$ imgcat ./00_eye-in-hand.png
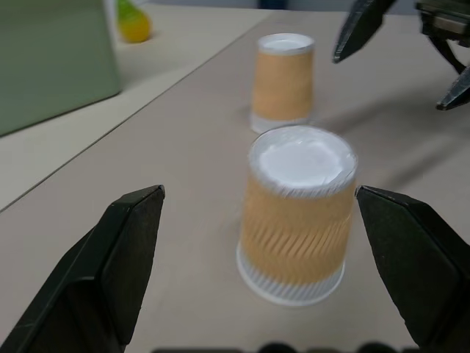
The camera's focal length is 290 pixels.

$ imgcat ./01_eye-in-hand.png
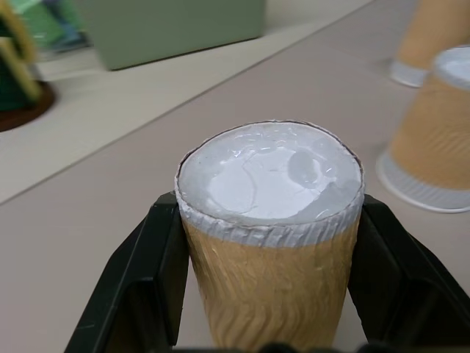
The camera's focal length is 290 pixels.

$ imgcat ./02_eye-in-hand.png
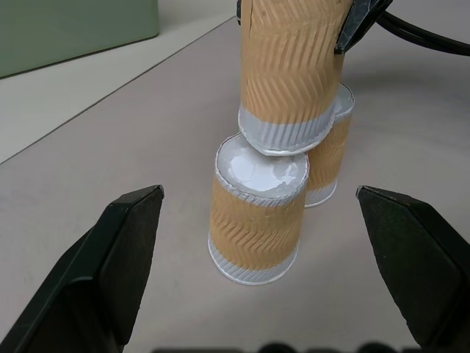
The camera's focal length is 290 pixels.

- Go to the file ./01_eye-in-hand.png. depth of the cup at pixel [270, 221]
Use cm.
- Depth: 6.5 centimetres.
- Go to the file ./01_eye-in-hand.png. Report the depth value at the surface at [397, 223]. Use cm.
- I'd say 7.1 centimetres.
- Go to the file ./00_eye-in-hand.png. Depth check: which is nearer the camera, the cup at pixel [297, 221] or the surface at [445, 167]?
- The cup at pixel [297, 221], it seems.
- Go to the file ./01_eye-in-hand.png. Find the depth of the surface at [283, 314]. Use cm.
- It's 6.9 centimetres away.
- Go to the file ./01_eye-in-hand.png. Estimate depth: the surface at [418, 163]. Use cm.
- It's about 19.3 centimetres away.
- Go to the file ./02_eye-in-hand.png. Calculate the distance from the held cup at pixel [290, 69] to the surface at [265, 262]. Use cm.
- I get 11.8 centimetres.
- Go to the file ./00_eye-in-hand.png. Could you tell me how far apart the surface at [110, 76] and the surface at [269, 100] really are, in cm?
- Somewhere around 22.7 centimetres.
